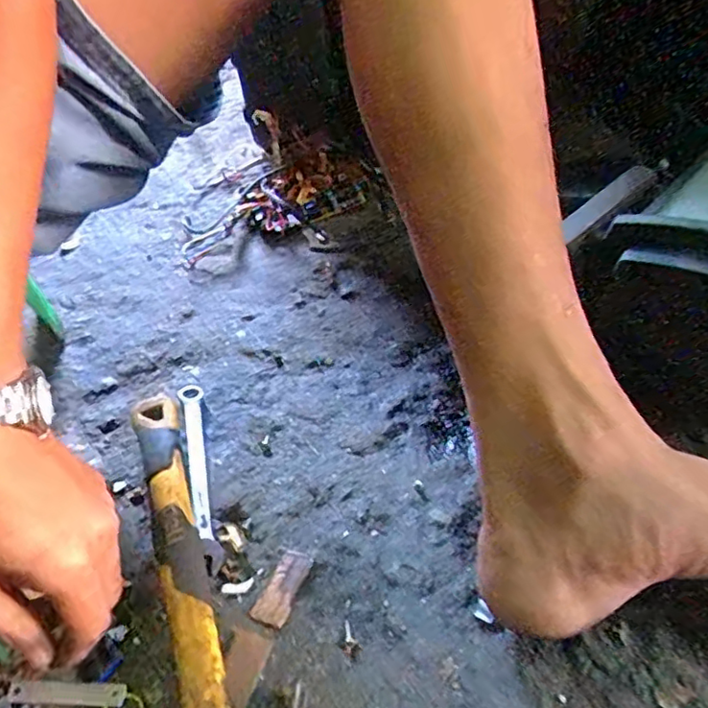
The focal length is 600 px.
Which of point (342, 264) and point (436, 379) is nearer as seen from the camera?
point (436, 379)

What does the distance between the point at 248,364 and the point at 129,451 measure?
122mm

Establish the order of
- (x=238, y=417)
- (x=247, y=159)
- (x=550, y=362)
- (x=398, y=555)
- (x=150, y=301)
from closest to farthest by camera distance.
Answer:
(x=550, y=362), (x=398, y=555), (x=238, y=417), (x=150, y=301), (x=247, y=159)

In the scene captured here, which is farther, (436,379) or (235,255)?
(235,255)

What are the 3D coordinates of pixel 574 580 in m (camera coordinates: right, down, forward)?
(0.110, 0.113, 0.303)

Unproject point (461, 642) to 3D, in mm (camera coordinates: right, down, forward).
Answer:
(61, 164, 344)

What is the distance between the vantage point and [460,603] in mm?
359

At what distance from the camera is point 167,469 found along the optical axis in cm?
40.6

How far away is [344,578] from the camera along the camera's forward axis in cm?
37.5

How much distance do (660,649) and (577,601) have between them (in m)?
0.073

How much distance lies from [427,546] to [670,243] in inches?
9.32

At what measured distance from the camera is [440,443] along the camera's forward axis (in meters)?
0.455

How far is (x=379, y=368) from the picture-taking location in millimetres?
517

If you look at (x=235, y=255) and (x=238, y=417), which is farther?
(x=235, y=255)

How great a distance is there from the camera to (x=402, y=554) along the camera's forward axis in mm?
383

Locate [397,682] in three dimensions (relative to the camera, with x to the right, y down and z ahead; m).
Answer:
(0.023, 0.178, 0.326)

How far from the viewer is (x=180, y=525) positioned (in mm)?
380

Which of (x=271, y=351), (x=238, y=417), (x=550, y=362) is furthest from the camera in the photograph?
(x=271, y=351)

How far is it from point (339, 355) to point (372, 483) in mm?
142

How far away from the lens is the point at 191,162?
82.7cm

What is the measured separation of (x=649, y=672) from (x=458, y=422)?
198 mm

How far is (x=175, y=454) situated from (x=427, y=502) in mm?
179

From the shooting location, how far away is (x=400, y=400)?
0.487m
